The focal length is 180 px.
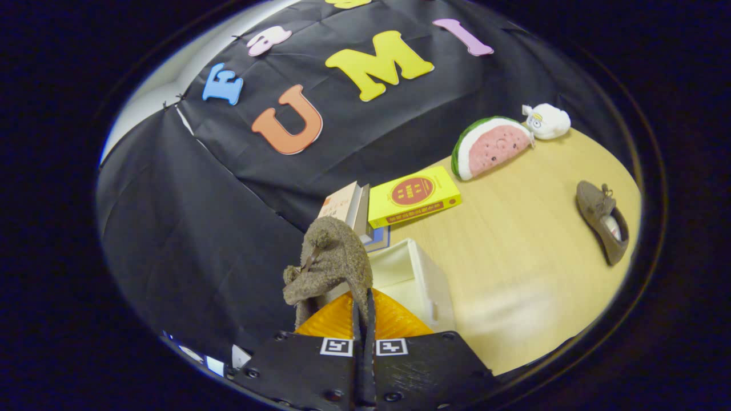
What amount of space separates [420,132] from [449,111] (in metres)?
0.173

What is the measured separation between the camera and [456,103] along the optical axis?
1.906ft

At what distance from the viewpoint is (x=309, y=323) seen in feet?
0.284

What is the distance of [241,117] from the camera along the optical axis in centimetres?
62.9

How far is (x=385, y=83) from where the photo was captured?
1.825 ft

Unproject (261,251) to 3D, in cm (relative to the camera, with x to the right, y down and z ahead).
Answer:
(-55.3, 25.1, 79.1)

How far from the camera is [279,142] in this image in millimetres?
744

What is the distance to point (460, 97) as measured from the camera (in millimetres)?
560

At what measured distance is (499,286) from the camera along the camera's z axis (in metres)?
0.243

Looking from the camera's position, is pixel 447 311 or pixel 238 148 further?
pixel 238 148

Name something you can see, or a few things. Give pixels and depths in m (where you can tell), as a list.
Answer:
- brown shoe (328,265)
- open white storage box (420,280): 0.200 m
- wooden table (514,274): 0.239 m

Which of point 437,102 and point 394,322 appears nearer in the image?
point 394,322

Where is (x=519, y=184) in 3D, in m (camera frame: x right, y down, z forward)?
(0.396, -0.072, 0.363)

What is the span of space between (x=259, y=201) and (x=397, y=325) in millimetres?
1025

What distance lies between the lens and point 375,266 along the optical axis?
11.79 inches

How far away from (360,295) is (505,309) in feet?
0.934

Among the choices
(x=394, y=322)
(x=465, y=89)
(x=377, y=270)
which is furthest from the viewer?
(x=465, y=89)

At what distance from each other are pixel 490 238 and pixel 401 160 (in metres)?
0.572
